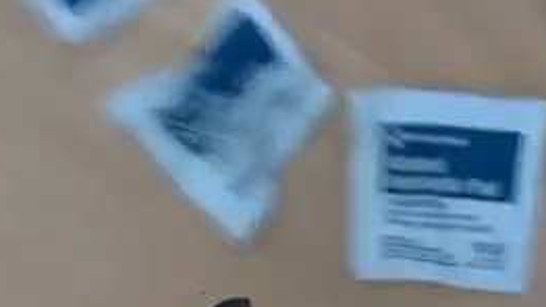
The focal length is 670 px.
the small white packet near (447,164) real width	4.9cm
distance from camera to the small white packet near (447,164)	17.0cm
